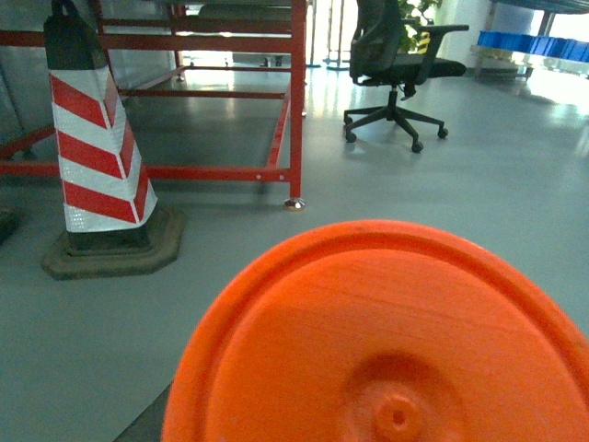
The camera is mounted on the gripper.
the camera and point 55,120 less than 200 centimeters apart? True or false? True
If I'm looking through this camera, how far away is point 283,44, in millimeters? 1096
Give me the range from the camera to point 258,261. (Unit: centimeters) 9.0
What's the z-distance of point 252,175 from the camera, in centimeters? 131.5
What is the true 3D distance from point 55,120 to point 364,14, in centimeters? 161.5
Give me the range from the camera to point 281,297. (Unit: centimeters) 8.5
